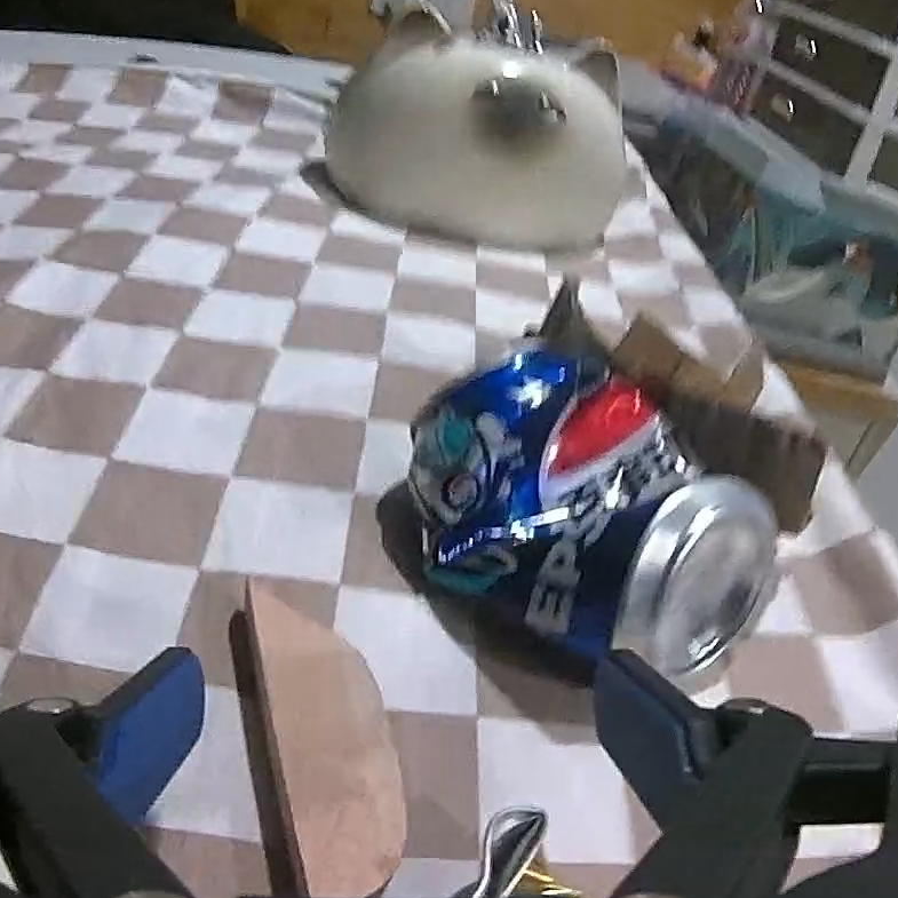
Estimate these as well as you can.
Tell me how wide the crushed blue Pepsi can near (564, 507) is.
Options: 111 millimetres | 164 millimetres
111 millimetres
